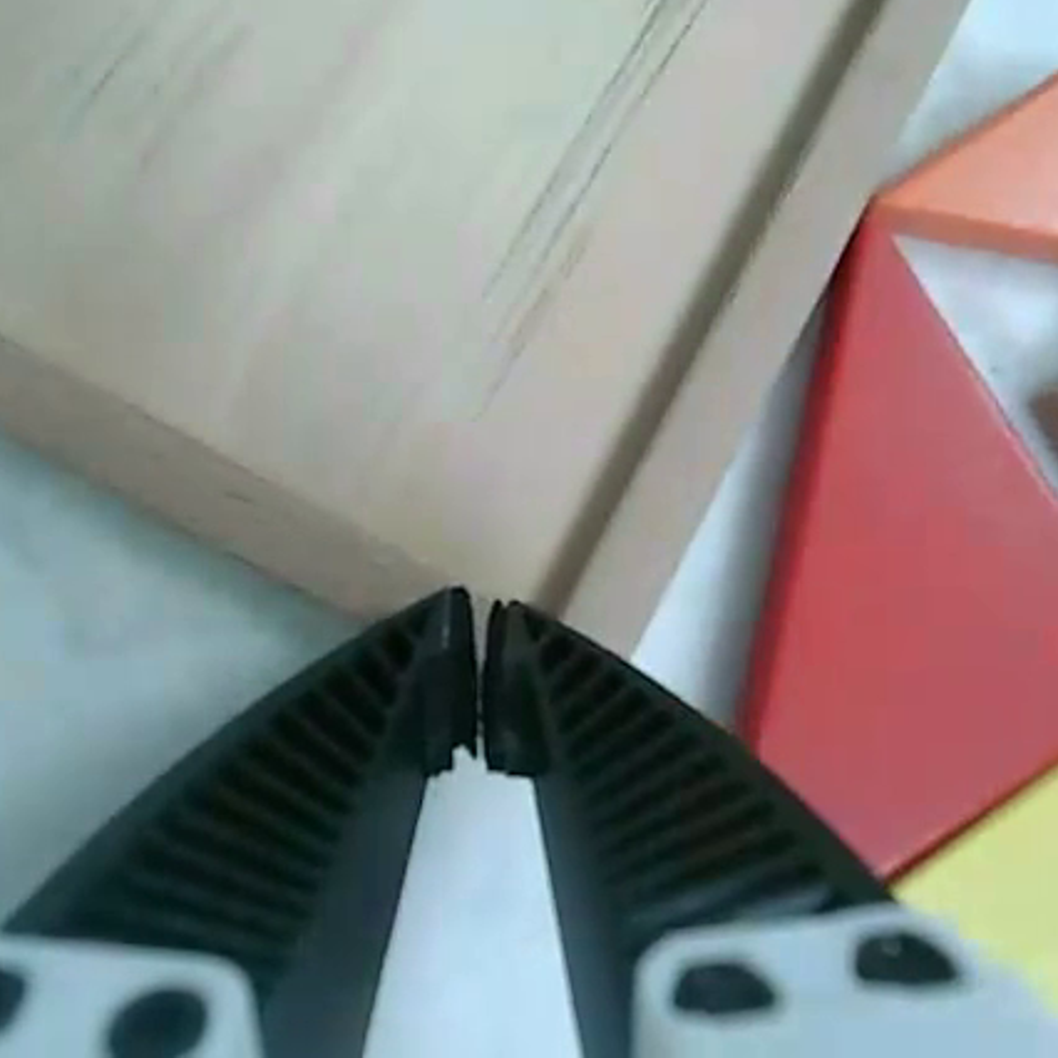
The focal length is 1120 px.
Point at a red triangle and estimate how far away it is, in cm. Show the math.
Pixel: (949, 642)
Edges: (759, 630), (1027, 455)
Size in the image = sqrt((1027 - 759)^2 + (630 - 455)^2) = 320 px
Actual size ≈ 3.9 cm
Distance = focal length * actual size / size in the image = 1120 * 3.9 / 320 = 13.7 cm
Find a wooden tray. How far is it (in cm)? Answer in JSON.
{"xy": [386, 214], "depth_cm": 13.3}
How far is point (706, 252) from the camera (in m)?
0.14
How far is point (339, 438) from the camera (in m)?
0.13
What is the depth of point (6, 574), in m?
0.13
